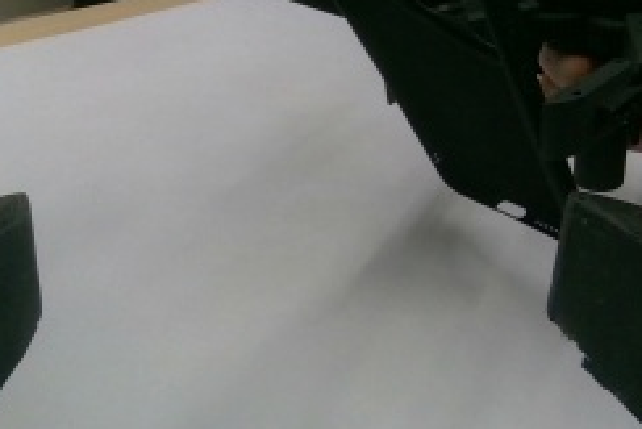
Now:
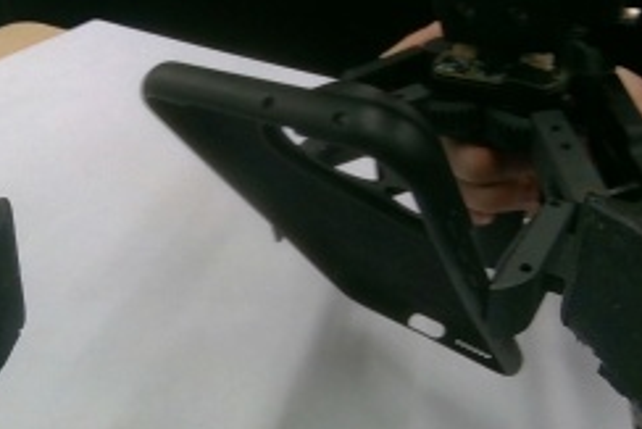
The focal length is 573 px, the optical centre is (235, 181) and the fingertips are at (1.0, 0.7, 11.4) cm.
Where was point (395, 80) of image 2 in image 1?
out of view
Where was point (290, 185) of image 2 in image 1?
[401, 36]
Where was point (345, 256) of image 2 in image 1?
[448, 132]
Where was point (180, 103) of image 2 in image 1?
out of view
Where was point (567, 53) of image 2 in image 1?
out of view
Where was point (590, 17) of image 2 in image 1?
out of view
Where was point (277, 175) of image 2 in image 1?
[392, 25]
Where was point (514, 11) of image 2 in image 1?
out of view
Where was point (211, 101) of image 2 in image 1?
out of view
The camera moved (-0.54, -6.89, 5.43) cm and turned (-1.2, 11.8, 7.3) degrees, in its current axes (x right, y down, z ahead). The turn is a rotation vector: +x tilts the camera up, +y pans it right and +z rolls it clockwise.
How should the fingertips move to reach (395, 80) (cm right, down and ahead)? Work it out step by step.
Same point in image 1: out of view, so can't triangulate
Depth ≈ 23.9 cm
Right of the camera = (x − centre x) × depth / focal length = (395 − 235) × 23.9 / 573 = 6.7 cm
Down from the camera = (y − centre y) × depth / focal length = (80 − 181) × 23.9 / 573 = -4.2 cm
From the fingertips = (right, down, depth) − fingertips = (6.7, -4.2, 23.9) − (1.0, 0.7, 11.4) = (5.7, -4.9, 12.5) cm
Between the fingers? no
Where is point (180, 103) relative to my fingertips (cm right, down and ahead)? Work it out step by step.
Same point in image 1: out of view, so can't triangulate
Depth ≈ 13.8 cm
Right of the camera = (x − centre x) × depth / focal length = (180 − 235) × 13.8 / 573 = -1.3 cm
Down from the camera = (y − centre y) × depth / focal length = (103 − 181) × 13.8 / 573 = -1.9 cm
From the fingertips = (right, down, depth) − fingertips = (-1.3, -1.9, 13.8) − (1.0, 0.7, 11.4) = (-2.3, -2.6, 2.4) cm
Between the fingers? no
